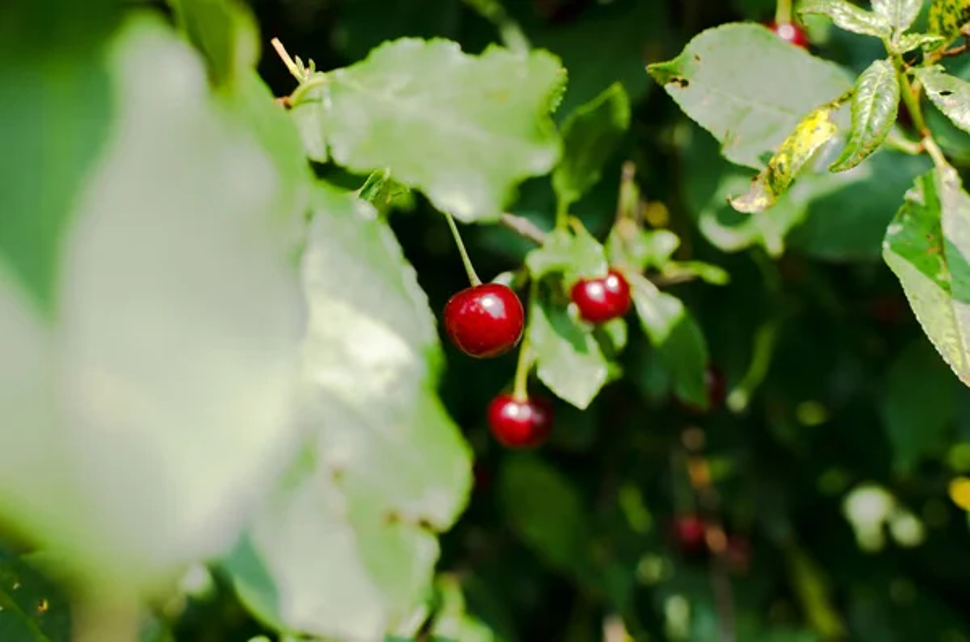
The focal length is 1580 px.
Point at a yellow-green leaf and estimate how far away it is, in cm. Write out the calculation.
Position in the image: (870, 114)
Opposite edges: (849, 168), (888, 60)
Size in the image = sqrt((888 - 849)**2 + (168 - 60)**2) = 115 px
Real size ~ 2.4 cm
Distance from the camera = focal length * real size / size in the image = 1580 * 2.4 / 115 = 33.0 cm
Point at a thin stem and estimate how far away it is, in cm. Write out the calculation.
Position in the image: (524, 354)
Opposite edges: (519, 400), (532, 280)
Size in the image = sqrt((532 - 519)**2 + (400 - 280)**2) = 121 px
Real size ~ 3.1 cm
Distance from the camera = focal length * real size / size in the image = 1580 * 3.1 / 121 = 40.5 cm
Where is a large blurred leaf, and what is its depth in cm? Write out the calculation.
Position in the image: (447, 120)
Opposite edges: (295, 107), (556, 133)
Size in the image = sqrt((556 - 295)**2 + (133 - 107)**2) = 262 px
Real size ~ 4.8 cm
Distance from the camera = focal length * real size / size in the image = 1580 * 4.8 / 262 = 28.9 cm
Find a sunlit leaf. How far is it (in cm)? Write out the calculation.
Position in the image: (358, 445)
Opposite edges: (341, 636), (374, 212)
Size in the image = sqrt((374 - 341)**2 + (636 - 212)**2) = 425 px
Real size ~ 7.2 cm
Distance from the camera = focal length * real size / size in the image = 1580 * 7.2 / 425 = 26.8 cm
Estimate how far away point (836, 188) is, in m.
0.438
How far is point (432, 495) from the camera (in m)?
0.268
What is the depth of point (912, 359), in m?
0.522
